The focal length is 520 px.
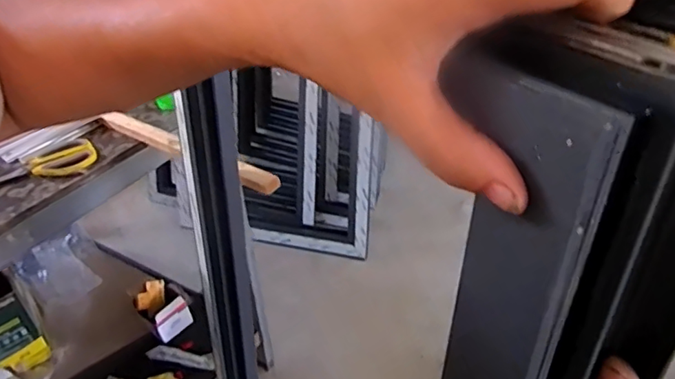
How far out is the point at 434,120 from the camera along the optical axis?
0.181 meters

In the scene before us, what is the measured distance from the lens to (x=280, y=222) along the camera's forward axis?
191.9 centimetres

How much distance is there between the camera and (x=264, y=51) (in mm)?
210

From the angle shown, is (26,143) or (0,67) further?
(26,143)

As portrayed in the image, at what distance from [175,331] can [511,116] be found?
1375 mm

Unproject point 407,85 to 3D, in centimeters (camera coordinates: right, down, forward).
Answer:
(2.5, -3.7, 18.4)

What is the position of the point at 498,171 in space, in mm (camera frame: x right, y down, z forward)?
(54, -6, 174)

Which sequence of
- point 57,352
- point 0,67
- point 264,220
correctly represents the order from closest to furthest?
1. point 0,67
2. point 57,352
3. point 264,220

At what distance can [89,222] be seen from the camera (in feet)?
6.594

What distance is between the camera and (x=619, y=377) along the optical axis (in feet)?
0.715

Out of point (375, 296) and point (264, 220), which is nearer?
point (375, 296)

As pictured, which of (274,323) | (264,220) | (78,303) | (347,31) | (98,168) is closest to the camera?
(347,31)

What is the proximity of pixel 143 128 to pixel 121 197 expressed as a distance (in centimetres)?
130.1

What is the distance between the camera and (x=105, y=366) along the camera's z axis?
1351 millimetres

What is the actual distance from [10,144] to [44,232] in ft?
0.620

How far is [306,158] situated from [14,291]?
885 mm

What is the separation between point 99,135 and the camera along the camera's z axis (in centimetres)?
89.4

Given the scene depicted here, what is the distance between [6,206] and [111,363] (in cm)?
73.4

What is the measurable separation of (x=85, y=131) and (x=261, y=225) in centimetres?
106.2

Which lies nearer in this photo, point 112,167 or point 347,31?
point 347,31

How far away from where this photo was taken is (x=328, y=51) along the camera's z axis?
195mm

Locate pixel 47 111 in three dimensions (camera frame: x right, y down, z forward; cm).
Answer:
(-16.9, -4.6, 30.7)

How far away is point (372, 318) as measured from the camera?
153.9 cm
